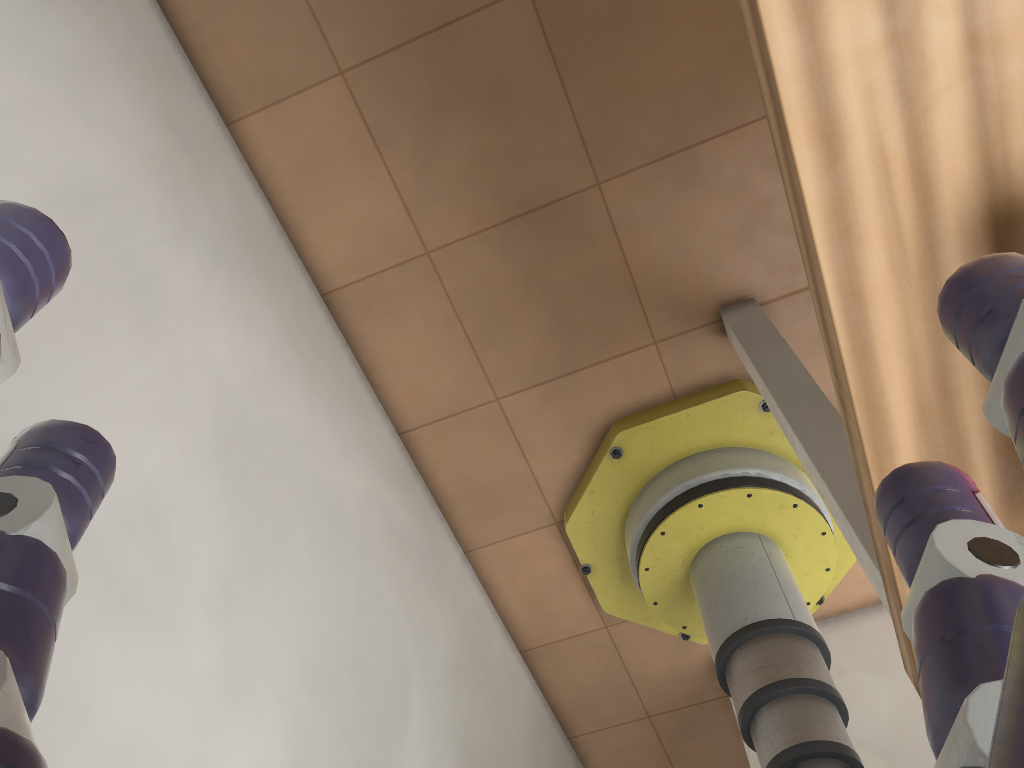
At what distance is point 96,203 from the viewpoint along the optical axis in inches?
32.50

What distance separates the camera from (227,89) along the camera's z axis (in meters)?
1.178

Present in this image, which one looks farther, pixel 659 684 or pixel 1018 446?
pixel 659 684

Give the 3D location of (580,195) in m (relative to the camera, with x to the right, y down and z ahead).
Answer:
(0.109, -0.301, 1.249)

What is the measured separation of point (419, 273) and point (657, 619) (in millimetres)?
859

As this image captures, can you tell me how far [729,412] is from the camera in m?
1.378

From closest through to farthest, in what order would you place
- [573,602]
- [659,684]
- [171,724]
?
1. [171,724]
2. [573,602]
3. [659,684]

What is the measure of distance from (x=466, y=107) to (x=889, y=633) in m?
1.297

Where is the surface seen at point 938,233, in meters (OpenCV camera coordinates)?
(0.249, -0.088, 0.457)

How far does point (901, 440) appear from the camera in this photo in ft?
1.712

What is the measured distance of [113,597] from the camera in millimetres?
661

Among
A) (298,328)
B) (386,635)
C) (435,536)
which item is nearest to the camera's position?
(386,635)

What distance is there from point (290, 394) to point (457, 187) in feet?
1.388

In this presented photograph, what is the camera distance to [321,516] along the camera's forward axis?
3.482 ft

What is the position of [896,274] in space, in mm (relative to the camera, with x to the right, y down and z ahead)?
(230, -66, 468)

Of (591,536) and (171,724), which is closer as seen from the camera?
(171,724)

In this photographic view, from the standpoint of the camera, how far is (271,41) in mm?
1147

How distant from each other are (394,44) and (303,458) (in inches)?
24.25

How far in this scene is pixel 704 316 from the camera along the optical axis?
4.407 ft

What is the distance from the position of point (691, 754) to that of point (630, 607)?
0.542m

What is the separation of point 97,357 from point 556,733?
55.12 inches

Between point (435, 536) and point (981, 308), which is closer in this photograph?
point (981, 308)

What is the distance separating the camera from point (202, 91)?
3.820 ft
